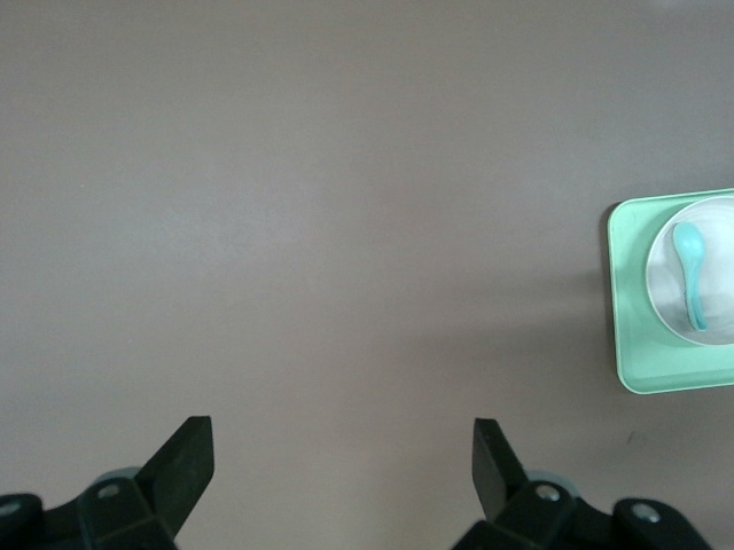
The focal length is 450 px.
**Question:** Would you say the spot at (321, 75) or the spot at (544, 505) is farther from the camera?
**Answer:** The farther one is the spot at (321, 75).

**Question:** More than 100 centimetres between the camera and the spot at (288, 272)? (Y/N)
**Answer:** N

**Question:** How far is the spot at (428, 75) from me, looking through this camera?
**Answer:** 57.8 centimetres or so.

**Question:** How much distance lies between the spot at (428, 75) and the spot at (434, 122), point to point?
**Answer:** Around 6.1 centimetres, point to point.

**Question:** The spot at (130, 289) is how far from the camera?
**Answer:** I'd say 59.5 centimetres.

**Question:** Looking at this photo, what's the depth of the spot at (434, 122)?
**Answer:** It's about 58.2 centimetres away.

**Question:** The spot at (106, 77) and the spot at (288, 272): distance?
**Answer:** Roughly 34.8 centimetres in a straight line.

